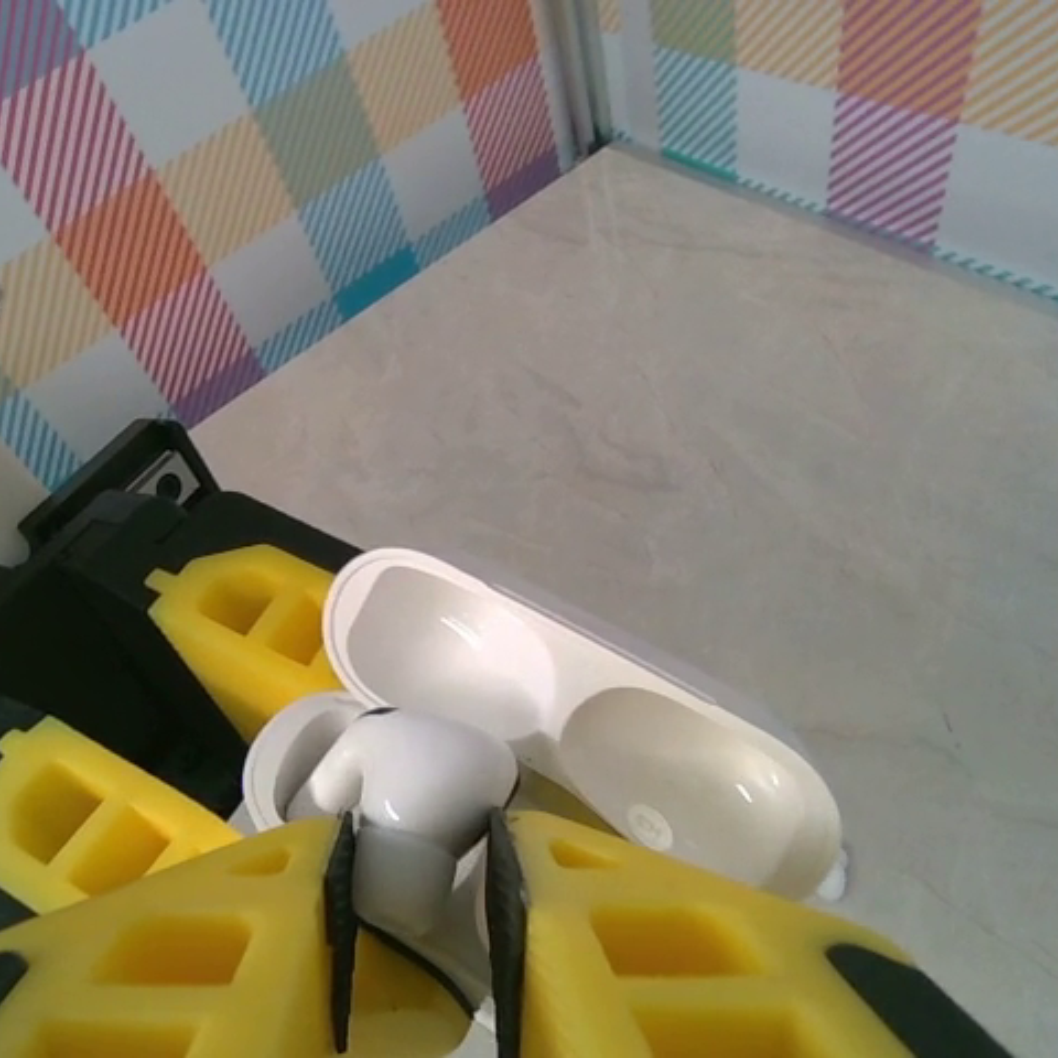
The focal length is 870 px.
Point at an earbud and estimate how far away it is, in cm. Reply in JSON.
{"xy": [424, 776], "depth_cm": 8.8}
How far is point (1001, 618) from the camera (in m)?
0.415
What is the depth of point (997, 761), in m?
0.377
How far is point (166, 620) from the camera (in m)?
0.124
